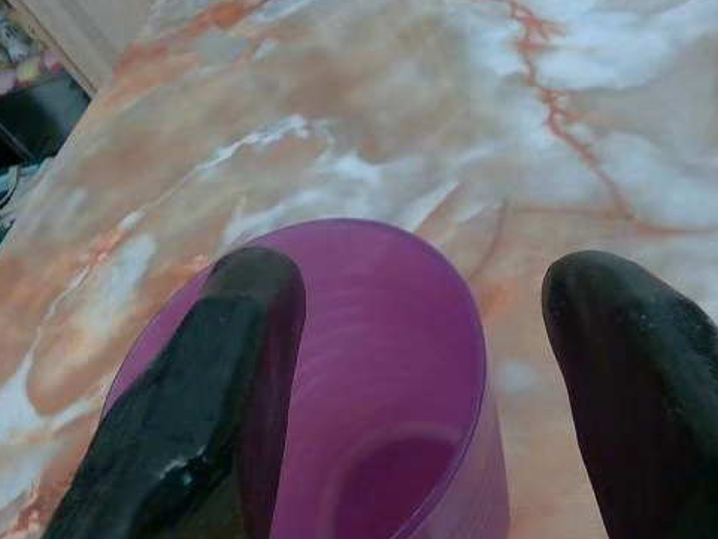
**Question:** Of point (114,88) and point (530,536), which one is farther from the camera?
a. point (530,536) b. point (114,88)
**Answer:** b

**Question:** Depth to point (351,445), please.
a. 36.2 centimeters b. 72.6 centimeters c. 18.1 centimeters
**Answer:** c

**Question:** Can you tell me which is farther away, point (582,170) or point (469,20)?
a. point (469,20) b. point (582,170)
**Answer:** a

**Question:** In this photo, does point (514,265) lie less than 11 centimeters from the point the shot was taken from?
a. Yes b. No
**Answer:** b

**Question:** From this vantage point, how far off is point (570,2)?
a. 42.9 centimeters b. 29.7 centimeters
**Answer:** b

**Question:** distance from point (570,2) to point (351,445)?
a. 24.3 centimeters b. 11.2 centimeters
**Answer:** a

